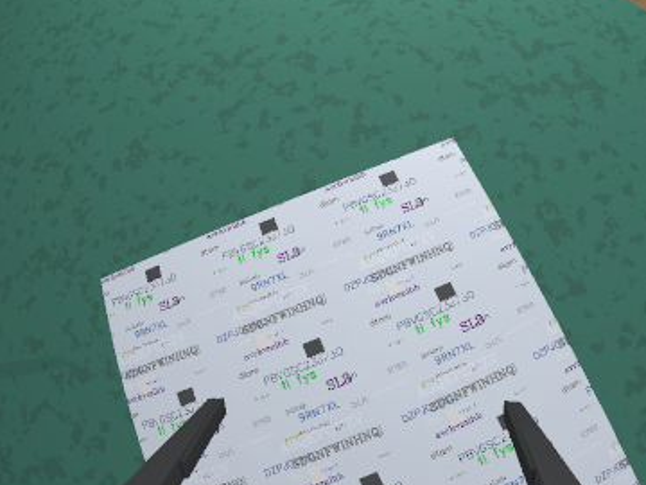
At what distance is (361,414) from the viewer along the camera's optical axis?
0.216m

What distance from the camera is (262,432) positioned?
8.61 inches

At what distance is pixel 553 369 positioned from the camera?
20.9cm

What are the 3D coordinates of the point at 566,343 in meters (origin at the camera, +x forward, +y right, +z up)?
(0.212, 0.113, -0.049)

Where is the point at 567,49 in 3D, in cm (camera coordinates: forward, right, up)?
(27.7, 15.5, 12.5)

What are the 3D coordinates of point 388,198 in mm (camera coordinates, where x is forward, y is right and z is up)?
(254, 34, 23)

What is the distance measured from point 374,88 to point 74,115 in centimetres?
20.6

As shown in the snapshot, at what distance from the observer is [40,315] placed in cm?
25.8

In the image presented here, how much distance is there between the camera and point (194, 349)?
0.782ft

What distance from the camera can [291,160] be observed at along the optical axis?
10.67 inches

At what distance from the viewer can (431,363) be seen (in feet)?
0.720

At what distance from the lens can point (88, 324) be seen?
0.252 meters

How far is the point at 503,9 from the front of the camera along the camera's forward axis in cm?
29.7
